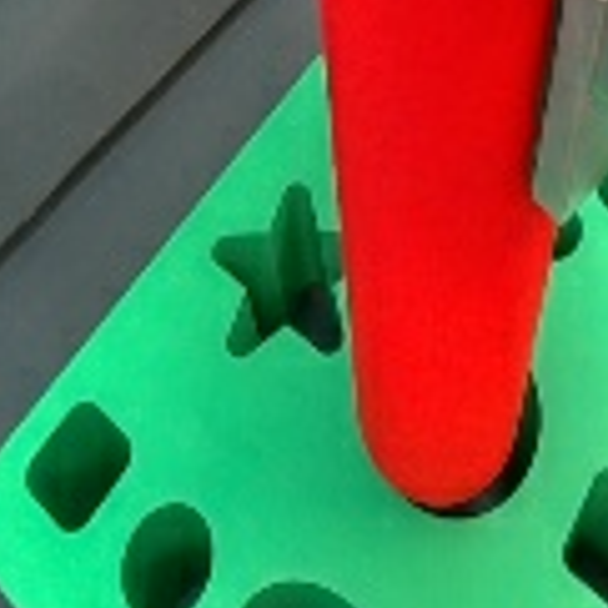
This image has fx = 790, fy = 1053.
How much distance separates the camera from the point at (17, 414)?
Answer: approximately 32.5 cm
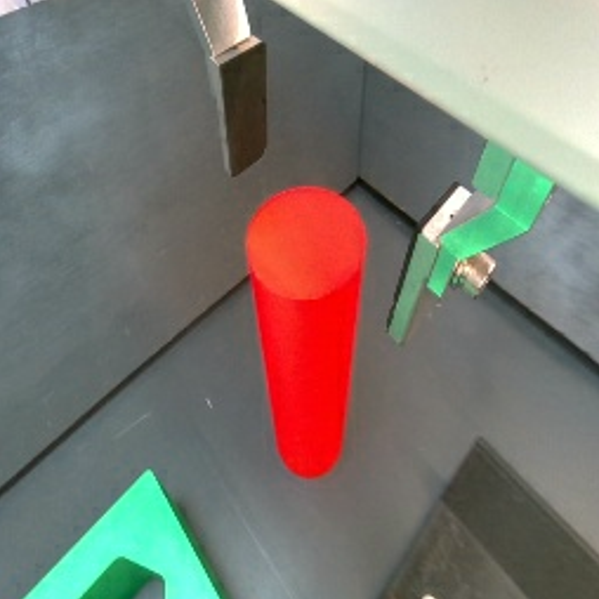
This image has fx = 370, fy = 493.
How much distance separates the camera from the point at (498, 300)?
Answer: approximately 32.2 cm
